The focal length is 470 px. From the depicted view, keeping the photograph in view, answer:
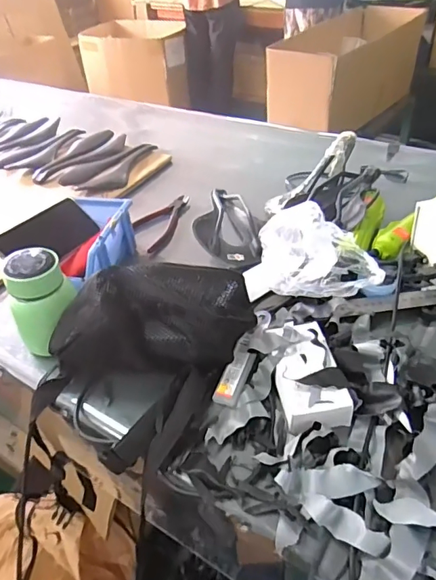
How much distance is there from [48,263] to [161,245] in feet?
0.831

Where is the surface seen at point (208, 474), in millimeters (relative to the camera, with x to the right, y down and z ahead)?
(-9, 172, 434)

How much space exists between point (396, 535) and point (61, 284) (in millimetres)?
427

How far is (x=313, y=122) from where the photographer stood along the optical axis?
6.438ft

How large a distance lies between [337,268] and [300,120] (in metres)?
1.621

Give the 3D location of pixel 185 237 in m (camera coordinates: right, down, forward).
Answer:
(-0.055, -0.089, 0.795)

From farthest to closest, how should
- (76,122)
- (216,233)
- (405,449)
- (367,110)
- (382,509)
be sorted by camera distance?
(367,110), (76,122), (216,233), (405,449), (382,509)

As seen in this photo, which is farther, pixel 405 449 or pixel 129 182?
pixel 129 182

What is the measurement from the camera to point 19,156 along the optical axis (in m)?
1.040

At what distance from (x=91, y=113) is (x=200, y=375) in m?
0.997

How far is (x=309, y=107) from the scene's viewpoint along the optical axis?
1951 millimetres

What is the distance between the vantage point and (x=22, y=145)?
1098 millimetres

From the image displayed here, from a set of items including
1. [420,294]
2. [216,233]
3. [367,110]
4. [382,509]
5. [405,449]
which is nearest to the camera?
[382,509]

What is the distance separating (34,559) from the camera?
3.156 ft

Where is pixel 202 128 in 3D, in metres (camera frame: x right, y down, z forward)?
(-0.039, -0.411, 1.183)

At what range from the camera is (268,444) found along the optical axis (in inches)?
18.28

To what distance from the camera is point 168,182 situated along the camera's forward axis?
91.5cm

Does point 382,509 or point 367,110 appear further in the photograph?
point 367,110

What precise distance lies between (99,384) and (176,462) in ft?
0.464

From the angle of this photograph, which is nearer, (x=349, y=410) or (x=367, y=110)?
(x=349, y=410)

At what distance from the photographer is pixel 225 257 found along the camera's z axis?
2.284 ft

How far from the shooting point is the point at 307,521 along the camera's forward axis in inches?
15.81

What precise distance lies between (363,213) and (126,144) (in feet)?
1.964
